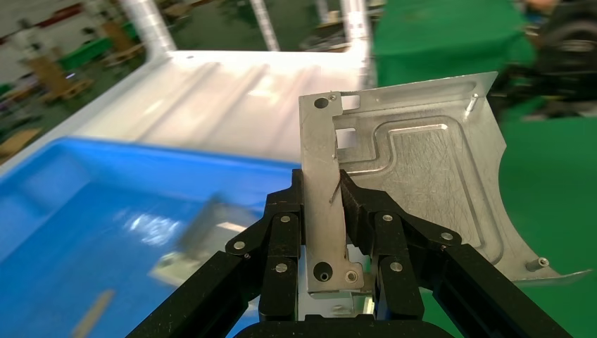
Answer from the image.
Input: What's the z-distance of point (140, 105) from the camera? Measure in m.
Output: 0.742
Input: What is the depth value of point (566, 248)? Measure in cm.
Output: 51.7
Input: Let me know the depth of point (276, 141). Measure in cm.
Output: 50.5
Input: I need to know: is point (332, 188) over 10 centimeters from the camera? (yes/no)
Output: yes
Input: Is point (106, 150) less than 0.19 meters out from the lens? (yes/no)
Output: no
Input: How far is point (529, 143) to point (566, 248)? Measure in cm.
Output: 28.9
